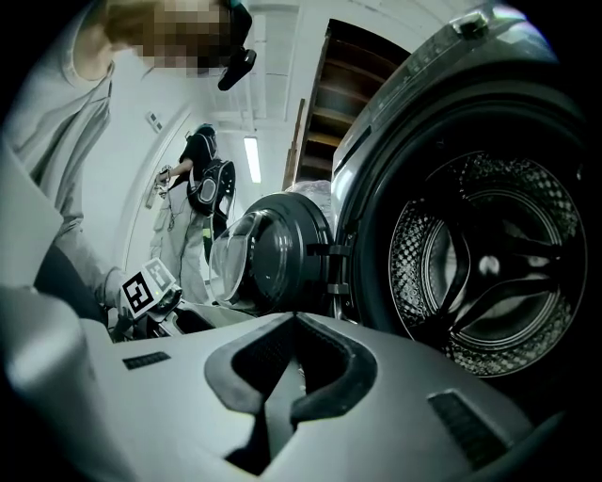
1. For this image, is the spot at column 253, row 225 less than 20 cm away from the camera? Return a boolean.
False
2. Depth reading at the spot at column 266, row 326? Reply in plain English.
The depth is 8.5 cm.
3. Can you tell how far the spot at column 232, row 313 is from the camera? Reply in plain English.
It's roughly 37.0 cm from the lens.
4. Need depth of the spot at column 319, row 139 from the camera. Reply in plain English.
Depth: 130.1 cm.
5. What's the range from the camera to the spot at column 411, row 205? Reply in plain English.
The camera is 24.1 cm from the spot at column 411, row 205.
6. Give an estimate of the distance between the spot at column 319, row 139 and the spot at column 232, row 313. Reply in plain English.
About 165.1 cm, straight-line.
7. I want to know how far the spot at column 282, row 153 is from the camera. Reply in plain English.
223.6 cm from the camera.
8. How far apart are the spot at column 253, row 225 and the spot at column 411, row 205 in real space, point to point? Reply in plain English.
Roughly 35.9 cm.
